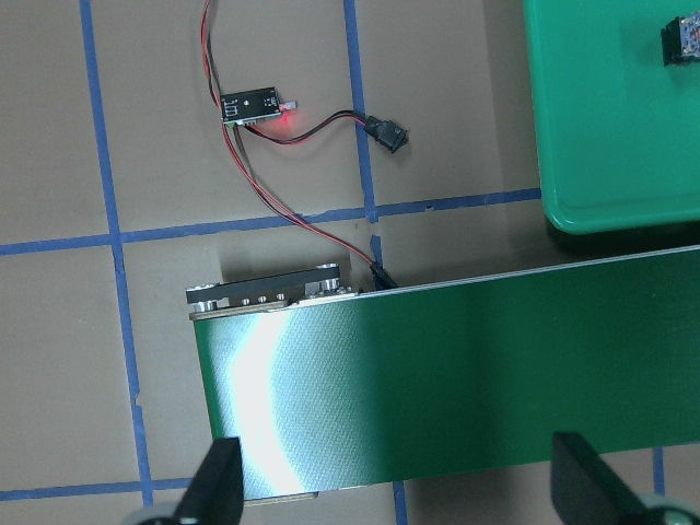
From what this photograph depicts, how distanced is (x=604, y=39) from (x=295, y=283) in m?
0.344

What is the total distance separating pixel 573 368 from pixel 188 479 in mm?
366

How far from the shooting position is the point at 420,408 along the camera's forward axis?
15.53 inches

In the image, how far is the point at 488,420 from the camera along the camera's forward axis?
395mm

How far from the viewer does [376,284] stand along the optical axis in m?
0.467

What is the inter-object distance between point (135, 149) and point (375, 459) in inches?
13.72

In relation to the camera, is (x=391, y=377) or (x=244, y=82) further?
(x=244, y=82)

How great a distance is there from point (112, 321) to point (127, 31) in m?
0.269

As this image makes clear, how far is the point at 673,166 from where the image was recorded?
44.8cm

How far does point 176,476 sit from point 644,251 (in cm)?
48.7

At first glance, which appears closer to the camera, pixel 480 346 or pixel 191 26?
pixel 480 346

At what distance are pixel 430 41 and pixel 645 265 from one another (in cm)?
26.2

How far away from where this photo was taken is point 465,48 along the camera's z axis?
1.484 feet

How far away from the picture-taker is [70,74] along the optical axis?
46.7 centimetres

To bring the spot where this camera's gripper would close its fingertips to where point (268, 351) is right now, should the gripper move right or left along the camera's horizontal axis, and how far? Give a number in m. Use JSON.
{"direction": "left", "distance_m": 0.079}

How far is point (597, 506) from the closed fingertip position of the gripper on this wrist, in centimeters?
6.2

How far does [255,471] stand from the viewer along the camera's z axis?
1.309 feet

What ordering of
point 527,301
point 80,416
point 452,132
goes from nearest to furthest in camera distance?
point 527,301 < point 452,132 < point 80,416

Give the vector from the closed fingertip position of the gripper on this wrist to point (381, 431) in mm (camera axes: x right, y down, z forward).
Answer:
(9, 74, 235)

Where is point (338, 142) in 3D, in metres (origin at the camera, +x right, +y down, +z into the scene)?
(-0.015, -0.109, 0.462)

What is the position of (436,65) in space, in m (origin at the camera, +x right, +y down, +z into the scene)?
(0.074, -0.177, 0.454)

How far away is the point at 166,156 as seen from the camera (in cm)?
46.9

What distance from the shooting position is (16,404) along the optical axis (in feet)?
1.604

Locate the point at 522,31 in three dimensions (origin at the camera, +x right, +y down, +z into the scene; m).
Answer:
(0.149, -0.205, 0.450)

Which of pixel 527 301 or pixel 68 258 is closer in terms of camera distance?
pixel 527 301

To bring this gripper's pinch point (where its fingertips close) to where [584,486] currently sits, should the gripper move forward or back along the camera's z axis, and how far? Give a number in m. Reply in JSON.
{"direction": "back", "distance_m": 0.037}

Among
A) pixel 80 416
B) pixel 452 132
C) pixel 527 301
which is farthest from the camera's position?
pixel 80 416
